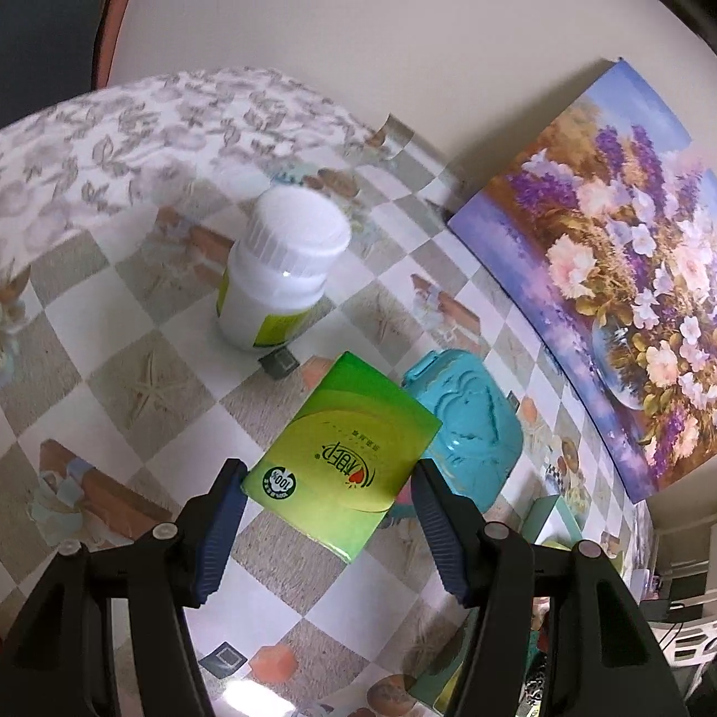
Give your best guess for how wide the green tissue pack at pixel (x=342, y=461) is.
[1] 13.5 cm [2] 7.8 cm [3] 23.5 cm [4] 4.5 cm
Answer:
[4]
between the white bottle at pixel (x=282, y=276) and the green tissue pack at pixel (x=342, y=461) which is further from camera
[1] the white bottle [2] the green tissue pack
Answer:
[1]
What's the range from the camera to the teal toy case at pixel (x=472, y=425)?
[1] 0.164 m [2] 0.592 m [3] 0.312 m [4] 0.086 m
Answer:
[1]
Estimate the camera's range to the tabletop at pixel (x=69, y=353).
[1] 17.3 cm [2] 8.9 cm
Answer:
[1]
